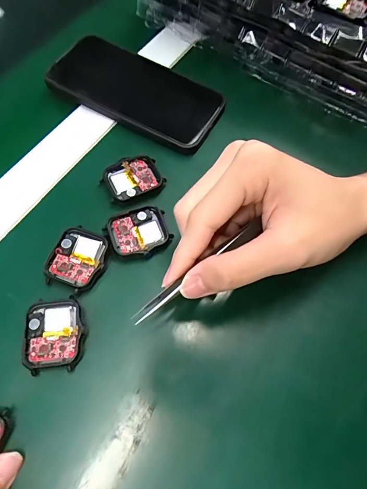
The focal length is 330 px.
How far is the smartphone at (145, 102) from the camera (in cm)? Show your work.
Edges: (60, 57), (212, 128)
Real span across the view ~ 15.7 cm
Apparent span = sqrt((212 - 60)**2 + (128 - 57)**2) = 168 px
Distance from the camera = focal length * real span / apparent span = 330 * 15.7 / 168 = 30.8 cm
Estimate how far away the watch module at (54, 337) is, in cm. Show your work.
Edges: (71, 297), (71, 371)
Real span across the view ~ 4.9 cm
Apparent span = 371 - 297 = 74 px
Distance from the camera = focal length * real span / apparent span = 330 * 4.9 / 74 = 21.9 cm
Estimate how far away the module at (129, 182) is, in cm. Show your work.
Edges: (109, 193), (155, 166)
Real span across the view ~ 4.4 cm
Apparent span = sqrt((155 - 109)**2 + (193 - 166)**2) = 53 px
Distance from the camera = focal length * real span / apparent span = 330 * 4.4 / 53 = 27.4 cm
